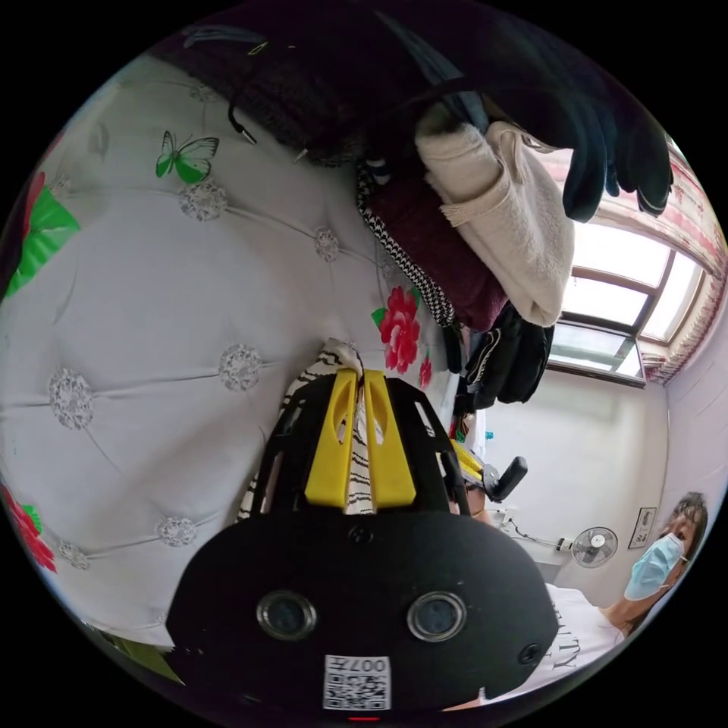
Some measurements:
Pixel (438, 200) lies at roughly 0.153 meters from the camera.
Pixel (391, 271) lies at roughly 0.266 meters from the camera.
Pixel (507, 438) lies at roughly 1.564 meters from the camera.
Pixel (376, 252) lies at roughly 0.234 meters from the camera.
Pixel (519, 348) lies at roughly 0.344 meters from the camera.
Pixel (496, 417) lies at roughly 1.680 meters from the camera.
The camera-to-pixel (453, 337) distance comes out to 0.506 meters.
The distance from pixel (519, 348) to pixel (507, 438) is 1.667 meters.
